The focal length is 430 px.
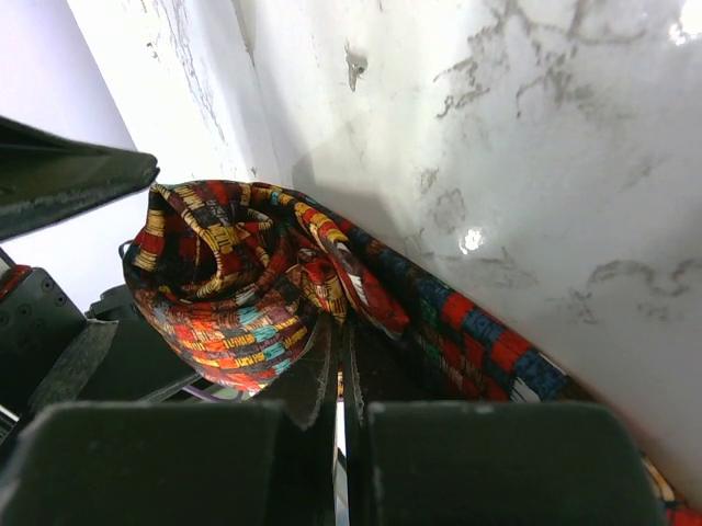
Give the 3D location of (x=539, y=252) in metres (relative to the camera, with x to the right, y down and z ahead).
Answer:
(0.030, -0.002, 0.068)

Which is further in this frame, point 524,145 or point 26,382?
point 26,382

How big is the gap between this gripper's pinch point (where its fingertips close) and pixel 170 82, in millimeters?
182

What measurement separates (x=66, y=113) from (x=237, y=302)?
692 mm

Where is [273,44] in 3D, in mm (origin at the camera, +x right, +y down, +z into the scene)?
(-20, -57, 111)

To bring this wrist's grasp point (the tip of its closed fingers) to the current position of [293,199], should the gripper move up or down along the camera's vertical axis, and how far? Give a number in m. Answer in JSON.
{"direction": "up", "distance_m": 0.041}

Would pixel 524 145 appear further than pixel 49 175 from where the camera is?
No

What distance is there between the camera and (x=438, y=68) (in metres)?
0.067

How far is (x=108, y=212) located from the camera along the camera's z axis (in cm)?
76.5

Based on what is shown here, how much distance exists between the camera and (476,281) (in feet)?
0.277

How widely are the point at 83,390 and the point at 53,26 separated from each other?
618 millimetres

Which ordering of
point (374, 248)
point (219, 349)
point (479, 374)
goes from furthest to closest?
1. point (219, 349)
2. point (374, 248)
3. point (479, 374)

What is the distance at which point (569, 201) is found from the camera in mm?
58

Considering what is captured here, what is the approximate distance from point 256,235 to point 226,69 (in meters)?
0.064

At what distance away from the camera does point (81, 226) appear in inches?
29.54

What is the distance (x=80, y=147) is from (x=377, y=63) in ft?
0.316

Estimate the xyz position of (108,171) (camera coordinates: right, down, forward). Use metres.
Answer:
(-0.067, -0.026, 0.118)

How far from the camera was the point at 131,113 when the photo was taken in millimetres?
490

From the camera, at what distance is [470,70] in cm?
6.2

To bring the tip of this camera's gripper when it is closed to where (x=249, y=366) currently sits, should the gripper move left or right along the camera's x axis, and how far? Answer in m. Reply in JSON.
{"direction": "left", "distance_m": 0.030}

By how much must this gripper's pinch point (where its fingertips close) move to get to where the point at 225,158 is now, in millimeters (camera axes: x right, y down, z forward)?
(-59, -73, 63)

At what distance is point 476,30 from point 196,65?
6.11 inches

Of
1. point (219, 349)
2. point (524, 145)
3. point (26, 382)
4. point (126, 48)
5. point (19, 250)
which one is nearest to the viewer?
point (524, 145)

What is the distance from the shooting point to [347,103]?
0.095 metres

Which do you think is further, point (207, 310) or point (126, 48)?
point (126, 48)

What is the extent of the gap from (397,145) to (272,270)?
5.9 centimetres

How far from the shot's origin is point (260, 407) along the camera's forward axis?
36 mm
